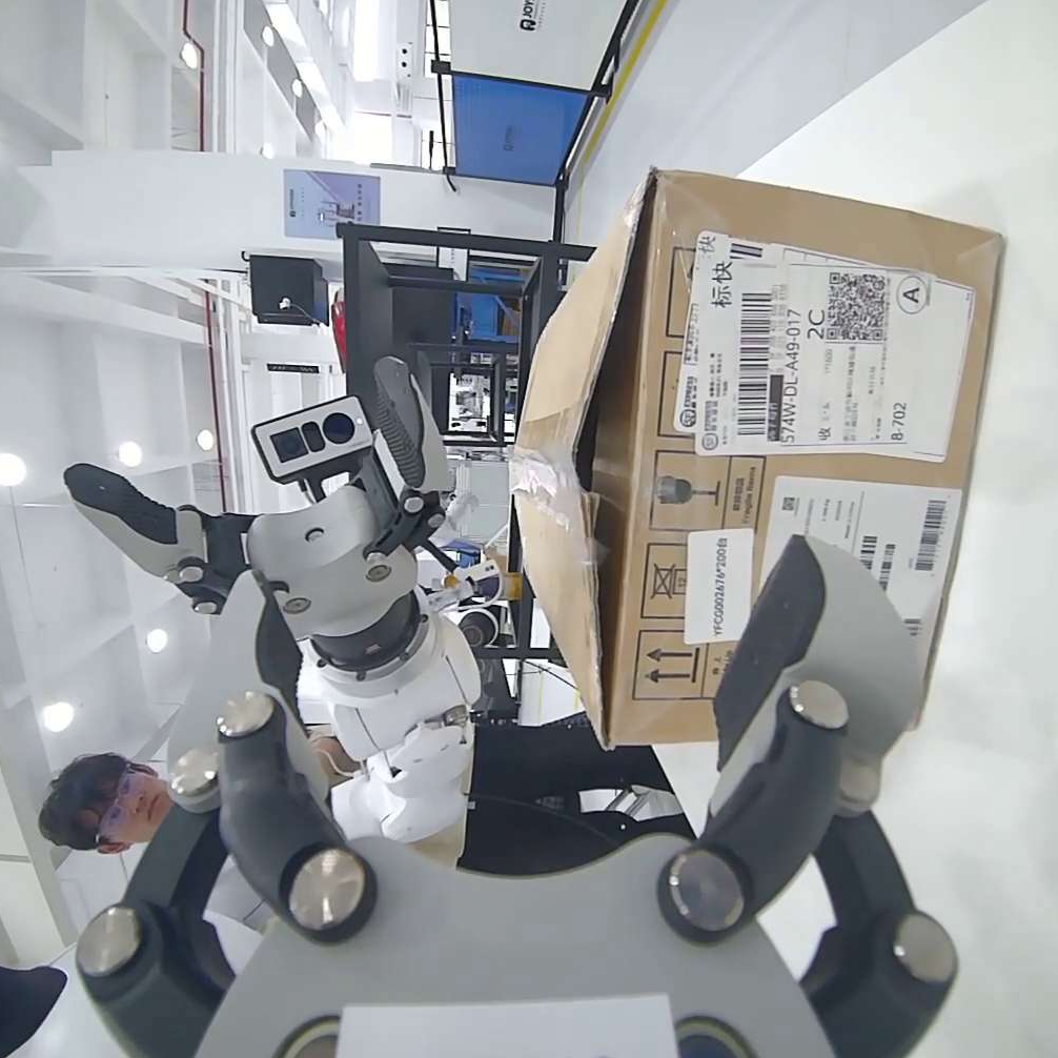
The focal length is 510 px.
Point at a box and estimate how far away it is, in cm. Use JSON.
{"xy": [759, 364], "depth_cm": 20.5}
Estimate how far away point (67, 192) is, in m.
3.311
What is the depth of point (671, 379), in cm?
20.2
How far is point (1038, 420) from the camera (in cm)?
18.8
